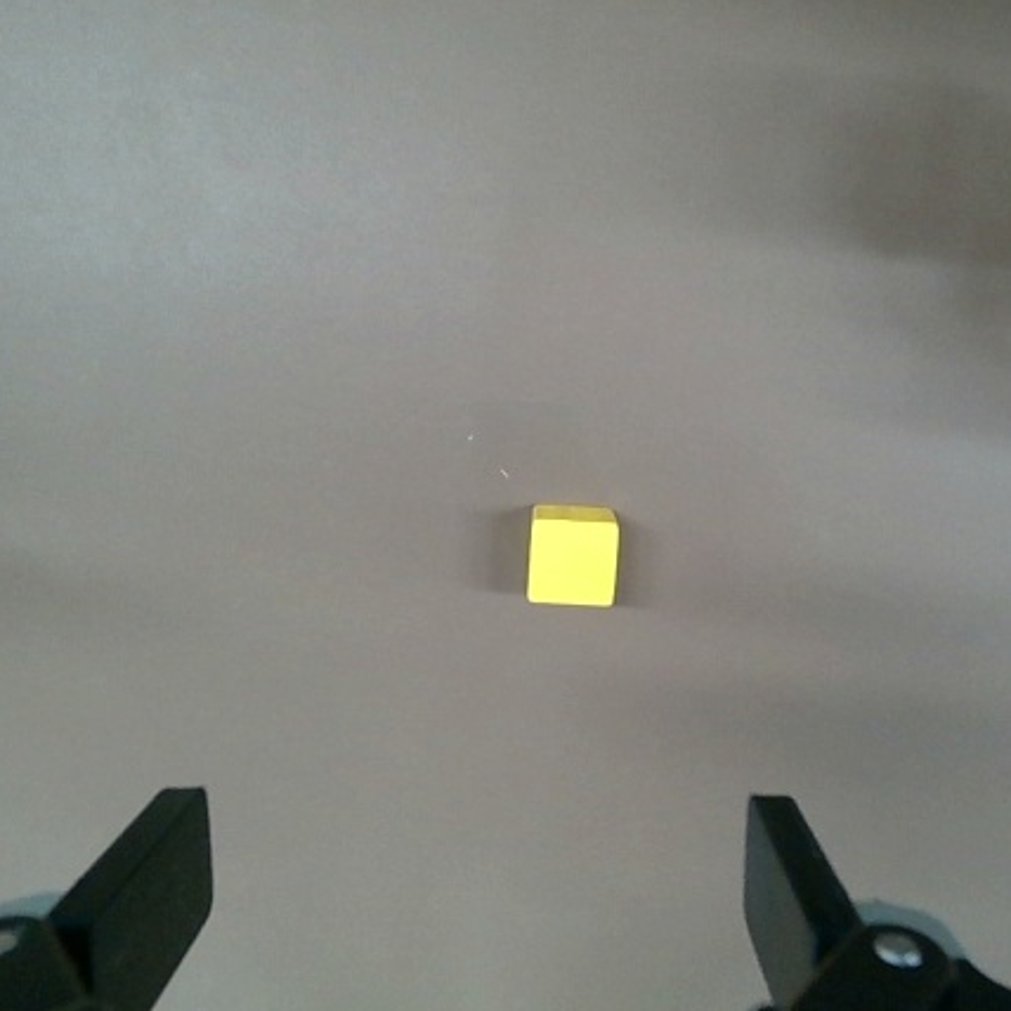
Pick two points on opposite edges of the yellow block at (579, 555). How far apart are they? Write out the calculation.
Real size ≈ 5.0 cm
Edges: (530, 552), (617, 558)
Apparent size = √((617 - 530)² + (558 - 552)²) = 87 px
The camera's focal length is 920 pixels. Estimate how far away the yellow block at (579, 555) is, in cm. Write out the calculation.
Distance from the camera = focal length × real size / apparent size = 920 × 5.0 / 87 = 52.9 cm
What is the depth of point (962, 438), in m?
0.56
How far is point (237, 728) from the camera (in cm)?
59.5
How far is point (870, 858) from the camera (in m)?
0.61
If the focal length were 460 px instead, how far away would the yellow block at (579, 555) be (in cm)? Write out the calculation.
Distance from the camera = focal length × real size / apparent size = 460 × 5.0 / 87 = 26.4 cm
